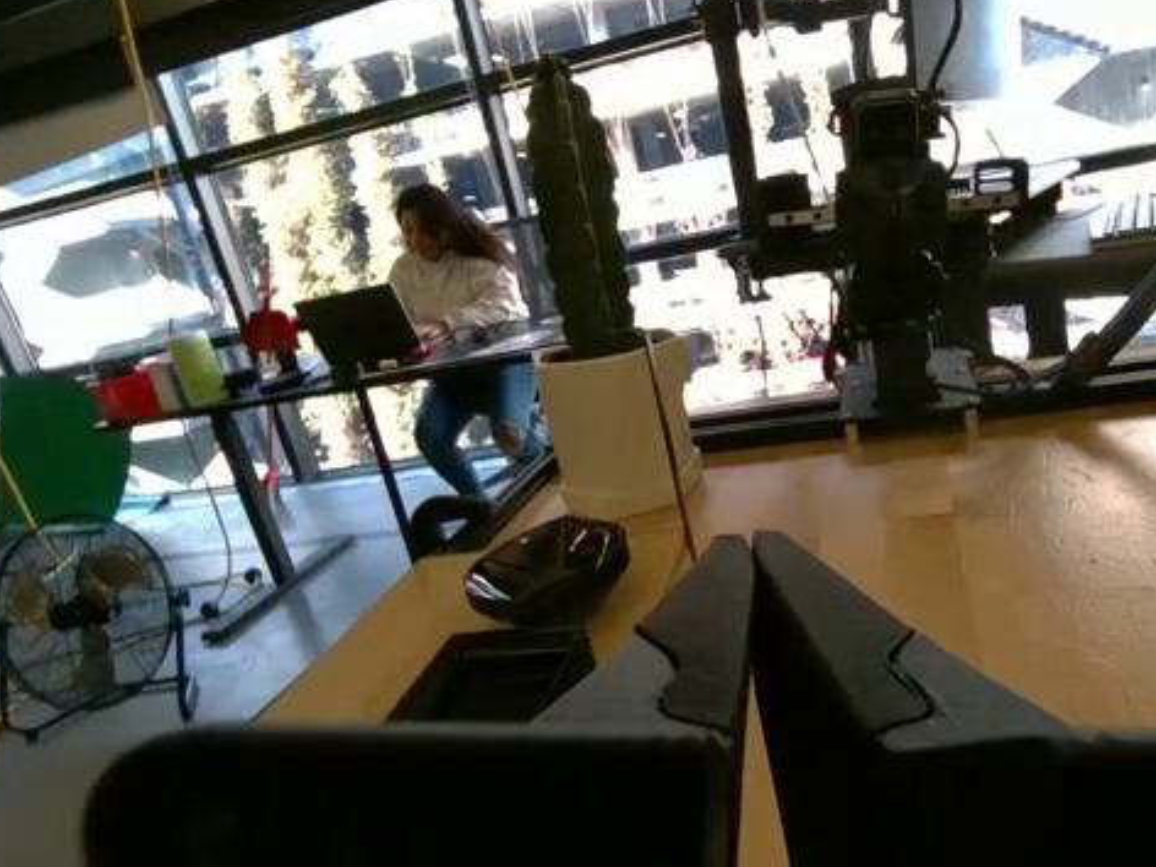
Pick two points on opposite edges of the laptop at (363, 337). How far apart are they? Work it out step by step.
Physical span ≈ 20.7 cm
Opposite edges: (353, 292), (370, 369)
Span in the image = √((370 - 353)² + (369 - 292)²) = 79 px
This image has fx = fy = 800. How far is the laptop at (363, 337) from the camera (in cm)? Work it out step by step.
Depth = focal length × physical span / span in the image = 800 × 20.7 / 79 = 209.6 cm
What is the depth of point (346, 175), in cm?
327.0
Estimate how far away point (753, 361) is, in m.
3.15
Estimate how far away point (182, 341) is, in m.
2.12
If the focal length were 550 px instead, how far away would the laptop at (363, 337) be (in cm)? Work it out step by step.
Depth = focal length × physical span / span in the image = 550 × 20.7 / 79 = 144.1 cm
